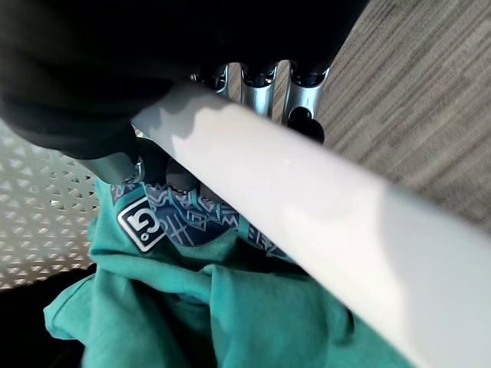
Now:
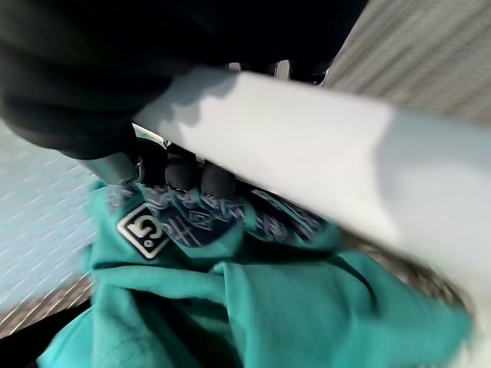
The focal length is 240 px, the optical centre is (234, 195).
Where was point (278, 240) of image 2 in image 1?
moved
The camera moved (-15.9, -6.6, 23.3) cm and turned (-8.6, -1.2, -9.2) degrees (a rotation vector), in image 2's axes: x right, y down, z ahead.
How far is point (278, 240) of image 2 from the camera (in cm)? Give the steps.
Match in image 1: it moved, so can't triangulate
Depth by eye ≈ 10.7 cm
